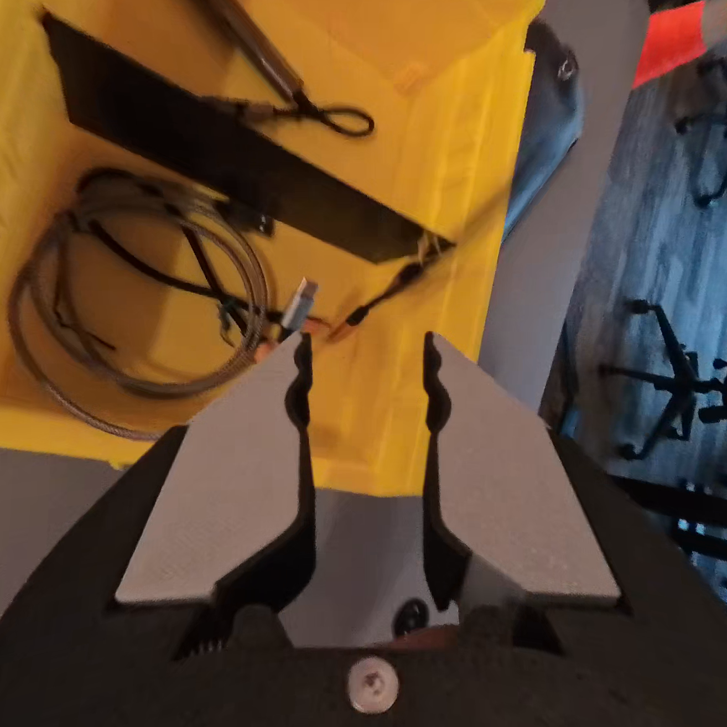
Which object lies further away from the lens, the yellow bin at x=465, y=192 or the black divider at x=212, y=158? The yellow bin
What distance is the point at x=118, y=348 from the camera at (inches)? Approx. 9.3 inches
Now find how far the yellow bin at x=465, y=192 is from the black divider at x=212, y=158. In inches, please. Approx. 5.5 inches
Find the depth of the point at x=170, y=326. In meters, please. Approx. 0.249 meters
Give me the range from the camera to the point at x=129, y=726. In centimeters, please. Approx. 4.5 centimeters
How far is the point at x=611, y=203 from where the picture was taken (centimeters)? Approx. 181.7 centimeters
